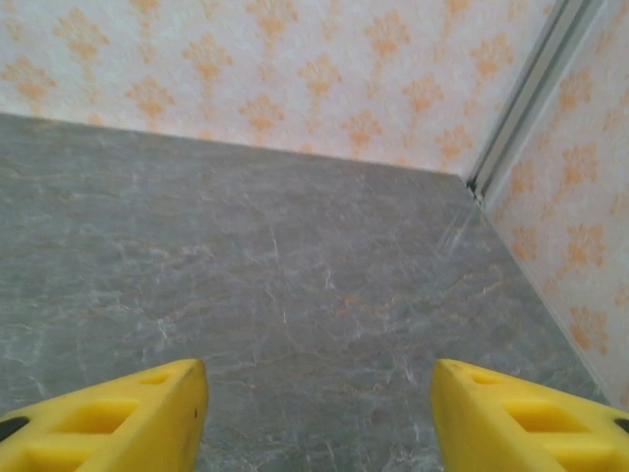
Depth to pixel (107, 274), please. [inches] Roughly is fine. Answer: I'd say 12 in.
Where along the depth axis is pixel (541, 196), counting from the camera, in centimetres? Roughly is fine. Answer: The camera is 49 cm from pixel (541, 196).
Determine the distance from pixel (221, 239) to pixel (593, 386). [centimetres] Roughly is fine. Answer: About 35 cm apart.
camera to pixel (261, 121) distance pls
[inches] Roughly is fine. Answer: About 21 in.
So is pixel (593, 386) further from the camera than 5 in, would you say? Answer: yes
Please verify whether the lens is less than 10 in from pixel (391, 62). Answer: no
